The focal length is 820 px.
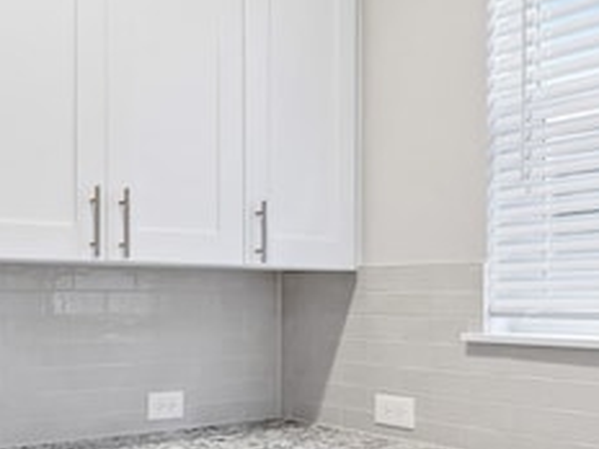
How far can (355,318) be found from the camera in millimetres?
2442

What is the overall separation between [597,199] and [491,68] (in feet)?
1.37

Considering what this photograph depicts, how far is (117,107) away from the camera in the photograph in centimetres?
186

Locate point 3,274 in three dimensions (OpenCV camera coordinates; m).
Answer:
(-0.74, 0.12, 1.97)

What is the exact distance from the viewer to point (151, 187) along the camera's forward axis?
6.29 feet

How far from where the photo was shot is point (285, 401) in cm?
261

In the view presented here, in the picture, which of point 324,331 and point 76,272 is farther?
point 324,331

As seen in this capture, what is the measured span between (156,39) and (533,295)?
1069mm

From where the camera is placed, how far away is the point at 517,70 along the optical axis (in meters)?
2.19

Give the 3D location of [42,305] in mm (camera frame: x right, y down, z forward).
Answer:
(-661, 208, 2049)

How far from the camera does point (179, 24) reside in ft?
6.58

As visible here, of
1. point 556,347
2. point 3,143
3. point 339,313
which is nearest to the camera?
point 3,143

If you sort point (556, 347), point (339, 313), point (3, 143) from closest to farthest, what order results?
point (3, 143) < point (556, 347) < point (339, 313)

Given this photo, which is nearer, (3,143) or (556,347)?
(3,143)

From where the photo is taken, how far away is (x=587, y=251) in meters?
2.04

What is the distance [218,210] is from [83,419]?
66cm

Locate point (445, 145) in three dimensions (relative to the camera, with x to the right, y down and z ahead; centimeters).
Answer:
(35, -19, 229)

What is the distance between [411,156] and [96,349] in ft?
3.24

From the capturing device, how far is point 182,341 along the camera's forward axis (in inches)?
93.1

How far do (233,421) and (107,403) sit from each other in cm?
47

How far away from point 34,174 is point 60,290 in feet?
1.60

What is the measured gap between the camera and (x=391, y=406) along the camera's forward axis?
2.33 m

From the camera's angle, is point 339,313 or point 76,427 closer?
point 76,427
